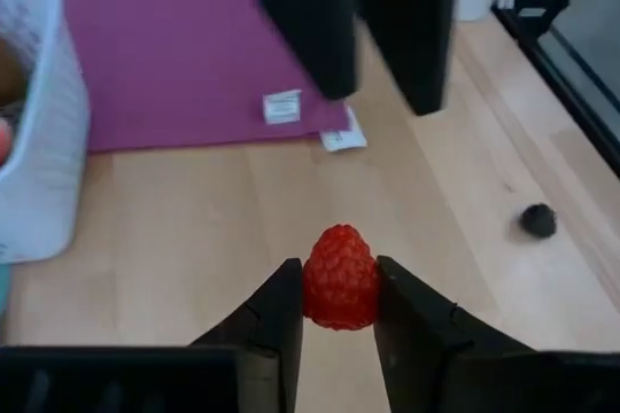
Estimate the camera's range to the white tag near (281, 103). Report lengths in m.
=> 0.284 m.
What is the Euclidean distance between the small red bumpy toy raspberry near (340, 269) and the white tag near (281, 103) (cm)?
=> 21.6 cm.
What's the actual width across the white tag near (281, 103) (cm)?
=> 2.7 cm.
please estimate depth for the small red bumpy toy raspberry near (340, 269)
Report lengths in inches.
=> 3.6 in.
